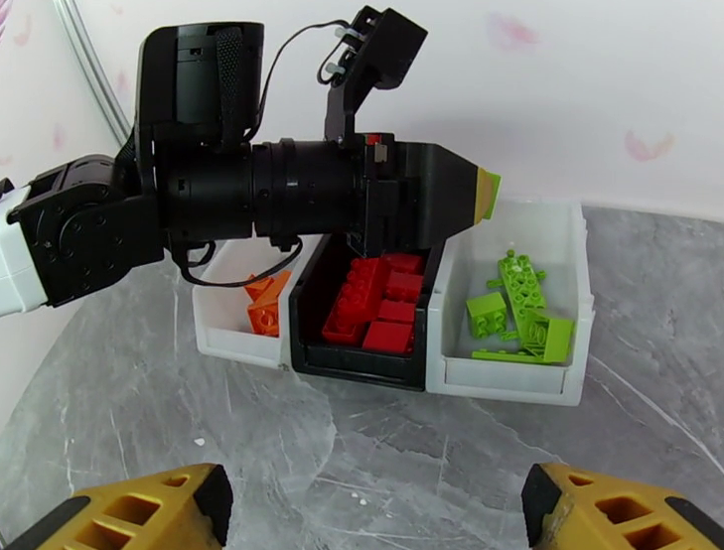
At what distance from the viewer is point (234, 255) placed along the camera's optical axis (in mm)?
449

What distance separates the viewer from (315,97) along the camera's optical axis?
532mm

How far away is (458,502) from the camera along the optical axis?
263 mm

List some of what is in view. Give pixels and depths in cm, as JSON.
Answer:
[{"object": "bins", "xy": [506, 380], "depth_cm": 28.4}, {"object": "table", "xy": [412, 455], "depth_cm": 30.2}]

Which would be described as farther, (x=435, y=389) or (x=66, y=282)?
(x=435, y=389)

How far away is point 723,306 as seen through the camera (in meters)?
0.289

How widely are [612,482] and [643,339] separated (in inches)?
12.12

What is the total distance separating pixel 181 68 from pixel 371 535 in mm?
318

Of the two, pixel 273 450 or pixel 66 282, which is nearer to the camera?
pixel 66 282

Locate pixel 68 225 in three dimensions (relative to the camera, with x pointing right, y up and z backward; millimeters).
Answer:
(-133, 23, -150)

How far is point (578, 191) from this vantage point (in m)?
0.467

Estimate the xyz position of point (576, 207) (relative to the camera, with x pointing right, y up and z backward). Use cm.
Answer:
(19.2, 6.1, -33.3)

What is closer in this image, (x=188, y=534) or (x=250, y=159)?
(x=188, y=534)

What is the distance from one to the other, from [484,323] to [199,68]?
0.288 m

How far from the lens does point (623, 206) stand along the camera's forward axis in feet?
1.470

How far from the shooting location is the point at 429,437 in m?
0.309

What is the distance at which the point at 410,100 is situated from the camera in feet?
1.580

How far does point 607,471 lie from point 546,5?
43.9 centimetres
